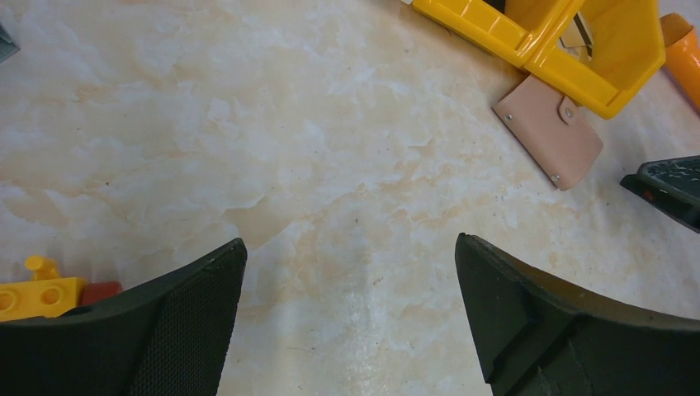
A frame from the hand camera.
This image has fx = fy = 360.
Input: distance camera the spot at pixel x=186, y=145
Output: Looks like 22.3 cm.
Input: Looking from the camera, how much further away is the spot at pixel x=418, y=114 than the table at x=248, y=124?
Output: My estimate is 6.0 cm.
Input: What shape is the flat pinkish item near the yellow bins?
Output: Rectangular with rounded corners
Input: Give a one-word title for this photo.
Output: Tabletop
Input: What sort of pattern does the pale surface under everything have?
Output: Marble-like, with tan patches
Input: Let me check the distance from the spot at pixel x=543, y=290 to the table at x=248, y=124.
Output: Looks like 20.7 cm.
